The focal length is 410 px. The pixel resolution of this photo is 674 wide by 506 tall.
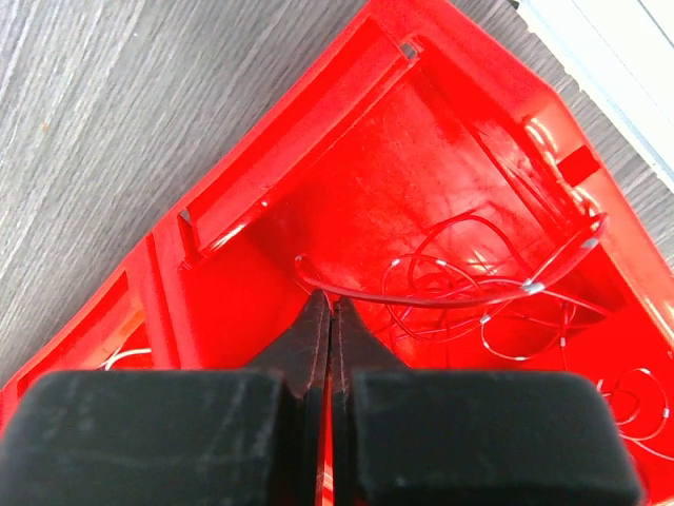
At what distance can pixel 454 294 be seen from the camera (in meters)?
0.188

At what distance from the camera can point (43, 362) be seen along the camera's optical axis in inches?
7.00

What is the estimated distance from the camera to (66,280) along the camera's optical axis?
7.89 inches

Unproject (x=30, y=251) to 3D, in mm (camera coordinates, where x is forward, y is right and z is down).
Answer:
(195, -147, -1)

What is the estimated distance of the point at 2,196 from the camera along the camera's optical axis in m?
0.183

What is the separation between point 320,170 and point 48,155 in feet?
0.382

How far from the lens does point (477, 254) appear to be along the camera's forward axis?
0.179 metres

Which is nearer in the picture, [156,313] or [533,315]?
[156,313]

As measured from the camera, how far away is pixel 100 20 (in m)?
0.150

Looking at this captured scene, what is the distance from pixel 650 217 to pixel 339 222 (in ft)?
0.424

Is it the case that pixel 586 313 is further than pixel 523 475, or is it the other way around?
pixel 586 313

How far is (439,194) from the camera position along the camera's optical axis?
0.169 meters

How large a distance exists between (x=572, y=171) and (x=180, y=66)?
0.460ft

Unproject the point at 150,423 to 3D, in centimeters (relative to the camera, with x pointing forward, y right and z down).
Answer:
(3.2, -1.5, 1.3)

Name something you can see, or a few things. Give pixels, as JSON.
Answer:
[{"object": "red cable", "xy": [474, 287]}]

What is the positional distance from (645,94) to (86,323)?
23.2 cm

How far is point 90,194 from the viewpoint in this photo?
0.592ft

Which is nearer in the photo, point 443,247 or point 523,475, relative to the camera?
point 523,475
